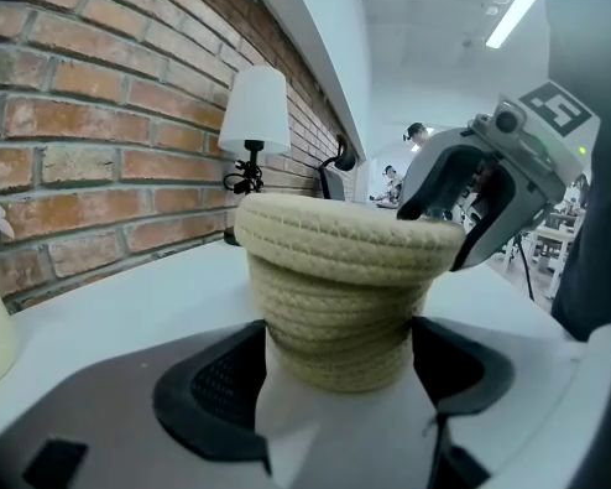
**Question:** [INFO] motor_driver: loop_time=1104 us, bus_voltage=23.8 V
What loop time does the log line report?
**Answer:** 1104 us

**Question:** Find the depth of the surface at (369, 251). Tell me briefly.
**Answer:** About 6.6cm from the camera.

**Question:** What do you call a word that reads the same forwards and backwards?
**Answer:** A palindrome

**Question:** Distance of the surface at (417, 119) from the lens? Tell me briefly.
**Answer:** I'd say 217.2cm.

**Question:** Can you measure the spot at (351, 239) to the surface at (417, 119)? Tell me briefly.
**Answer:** Best guess: 329.3cm.

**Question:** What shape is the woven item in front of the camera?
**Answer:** It is round, with sides that narrow toward one end and a thick rim at the other.

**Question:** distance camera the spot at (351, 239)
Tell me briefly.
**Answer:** 6.6cm.

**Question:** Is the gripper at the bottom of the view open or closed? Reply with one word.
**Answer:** Open

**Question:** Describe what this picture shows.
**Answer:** A gripper is at a woven, cream-coloured basket over a white table, with a second gripper reaching in from the right, a lamp by a brick wall, and people in the background.

